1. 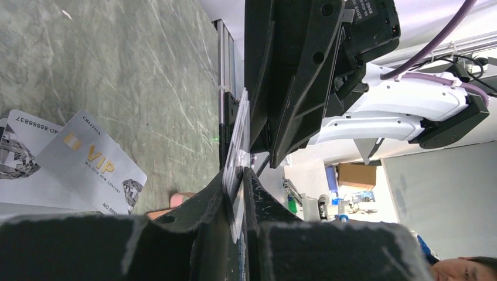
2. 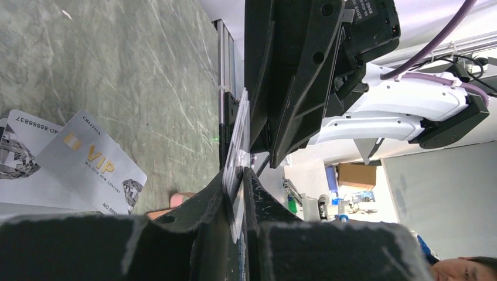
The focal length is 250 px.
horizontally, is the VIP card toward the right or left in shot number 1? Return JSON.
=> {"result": "left"}
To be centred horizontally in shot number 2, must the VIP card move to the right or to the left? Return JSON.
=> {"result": "right"}
